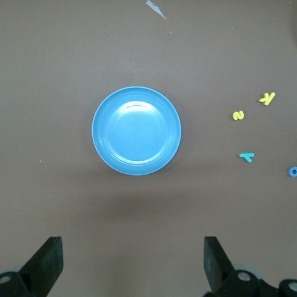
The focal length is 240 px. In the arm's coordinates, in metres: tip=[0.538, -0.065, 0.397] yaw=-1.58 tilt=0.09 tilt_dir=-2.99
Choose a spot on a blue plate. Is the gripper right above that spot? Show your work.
Blue plate: pixel (136, 130)
Where the gripper would land: (142, 147)
Offset right in the image ≈ -0.012 m
Offset up in the image ≈ 0.040 m
Image right, in the arm's axes = (cos(yaw), sin(yaw)) = (cos(-1.58), sin(-1.58)) = (-0.009, -1.000)
Image up, in the arm's axes = (-sin(yaw), cos(yaw)) = (1.000, -0.009)
Move = offset right × image right + offset up × image up = -0.012 × (-0.009, -1.000) + 0.040 × (1.000, -0.009) = (0.040, 0.012) m
Goal = tip + move = (0.538, -0.065) + (0.040, 0.012) = (0.578, -0.053) m
Length of the move = √(0.040² + 0.012²) = 0.042 m
Lined up (within 0.02 m)? 0.042 ≥ 0.02, so no
